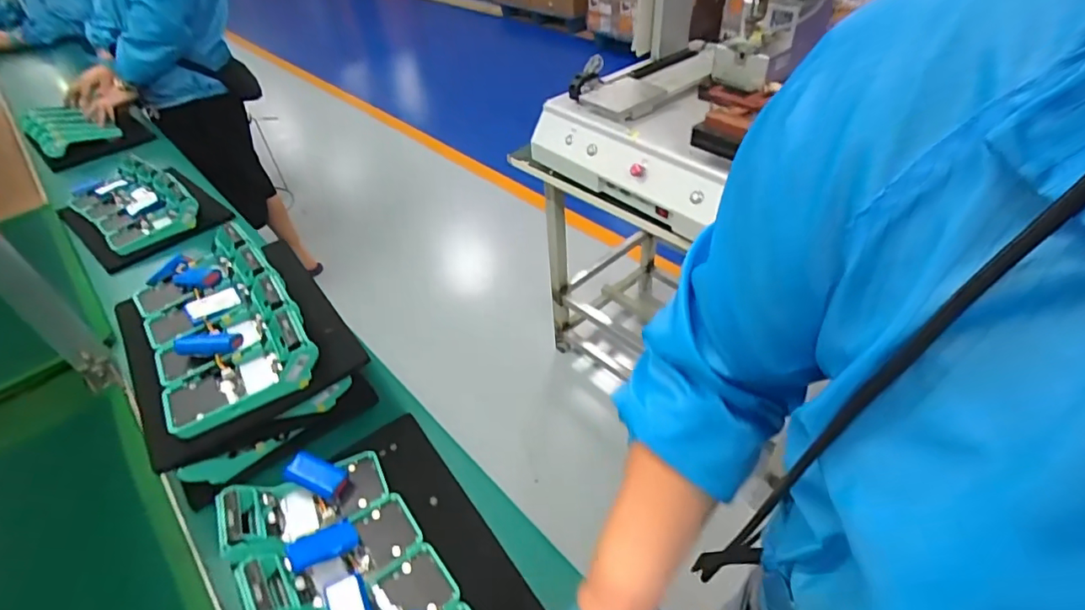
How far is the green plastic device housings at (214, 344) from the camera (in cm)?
70.2
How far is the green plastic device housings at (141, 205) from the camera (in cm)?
113.0
